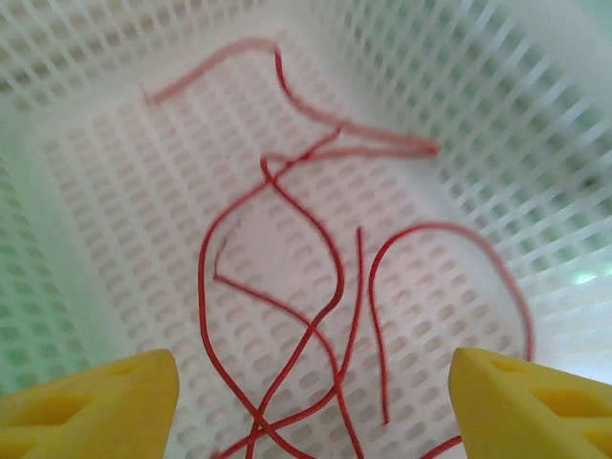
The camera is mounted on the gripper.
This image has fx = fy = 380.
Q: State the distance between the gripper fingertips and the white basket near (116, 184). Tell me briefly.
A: About 171 millimeters straight-line.
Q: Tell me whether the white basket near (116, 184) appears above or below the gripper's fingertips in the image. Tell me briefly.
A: The white basket near (116, 184) appears above the gripper's fingertips in the image.
